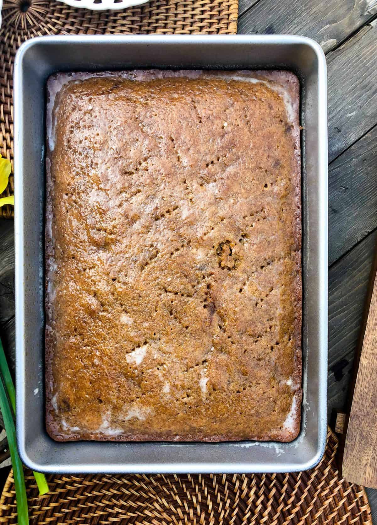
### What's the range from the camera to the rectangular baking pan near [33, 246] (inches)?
~19.9 in

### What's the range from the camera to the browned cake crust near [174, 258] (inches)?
~19.9 in

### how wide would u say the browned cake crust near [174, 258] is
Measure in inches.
~8.2 in

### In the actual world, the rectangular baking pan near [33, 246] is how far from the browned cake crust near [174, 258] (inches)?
~4.5 in

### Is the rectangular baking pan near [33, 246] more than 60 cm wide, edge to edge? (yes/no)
no

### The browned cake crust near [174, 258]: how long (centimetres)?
~30.0 cm

